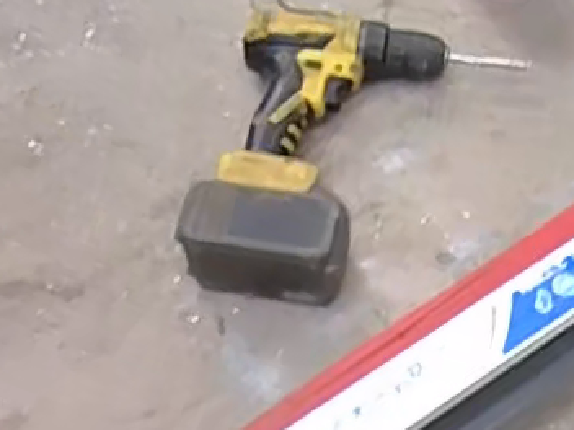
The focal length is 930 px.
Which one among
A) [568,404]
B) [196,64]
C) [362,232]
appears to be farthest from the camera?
[196,64]

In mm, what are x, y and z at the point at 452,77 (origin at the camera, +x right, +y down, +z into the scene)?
(130, -108, 728)

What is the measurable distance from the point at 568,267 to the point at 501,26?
27.0 cm

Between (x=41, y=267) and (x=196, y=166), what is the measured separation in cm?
13.5

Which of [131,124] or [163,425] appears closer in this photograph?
[163,425]

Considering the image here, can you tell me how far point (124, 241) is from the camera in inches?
27.31

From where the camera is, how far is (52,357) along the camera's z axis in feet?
2.161

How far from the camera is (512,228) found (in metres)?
0.668

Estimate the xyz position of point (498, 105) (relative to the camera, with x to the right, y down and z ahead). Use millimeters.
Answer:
(163, -85, 714)

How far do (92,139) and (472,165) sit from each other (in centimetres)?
29.3

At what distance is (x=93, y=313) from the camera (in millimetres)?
672

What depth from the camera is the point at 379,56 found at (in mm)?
704

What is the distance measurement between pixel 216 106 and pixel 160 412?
0.242 m

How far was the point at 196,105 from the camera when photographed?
2.428 feet

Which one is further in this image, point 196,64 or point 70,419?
point 196,64

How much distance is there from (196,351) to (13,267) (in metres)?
0.152

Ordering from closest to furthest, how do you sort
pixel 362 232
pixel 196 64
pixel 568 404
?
pixel 568 404 < pixel 362 232 < pixel 196 64

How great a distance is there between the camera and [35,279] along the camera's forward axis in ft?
2.256

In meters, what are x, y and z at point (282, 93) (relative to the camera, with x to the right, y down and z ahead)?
(-0.003, -0.089, 0.692)

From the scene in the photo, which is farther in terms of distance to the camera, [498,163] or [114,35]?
[114,35]

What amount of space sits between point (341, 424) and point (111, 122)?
340mm

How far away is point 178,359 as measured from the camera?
653mm

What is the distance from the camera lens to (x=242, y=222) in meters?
0.617
